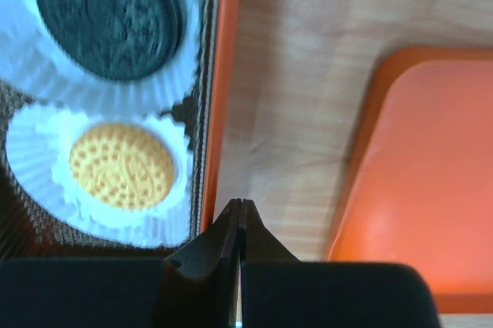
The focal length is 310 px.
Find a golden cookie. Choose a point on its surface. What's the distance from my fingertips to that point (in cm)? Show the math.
Where the fingertips would meet: pixel (242, 207), depth: about 14.9 cm
Golden cookie: pixel (121, 165), depth: about 14.1 cm
Ahead = object depth - fingertip depth = 14.1 - 14.9 = -0.8 cm
Right of the fingertips: about -5.4 cm
Down from the fingertips: about -2.0 cm
Straight-line distance = sqrt(ahead^2 + right^2 + down^2) = sqrt((-0.8)^2 + (-5.4)^2 + (-2.0)^2) = 5.8 cm
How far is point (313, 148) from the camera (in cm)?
16.0
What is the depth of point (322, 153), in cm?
16.2
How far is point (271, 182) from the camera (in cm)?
17.4
